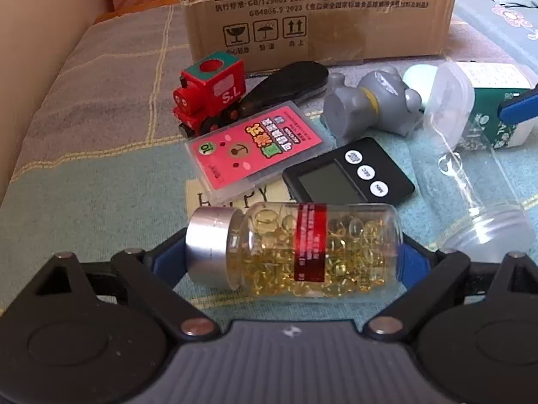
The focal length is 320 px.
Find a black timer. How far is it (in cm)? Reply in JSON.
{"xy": [355, 173], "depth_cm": 19.4}
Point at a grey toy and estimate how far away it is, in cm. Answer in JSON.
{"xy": [382, 101], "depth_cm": 20.6}
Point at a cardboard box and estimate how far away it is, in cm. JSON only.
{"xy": [272, 6], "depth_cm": 23.3}
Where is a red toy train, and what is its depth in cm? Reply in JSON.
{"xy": [210, 92], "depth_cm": 20.2}
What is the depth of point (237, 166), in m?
0.20
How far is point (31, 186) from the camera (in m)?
0.19
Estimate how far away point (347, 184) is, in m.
0.19
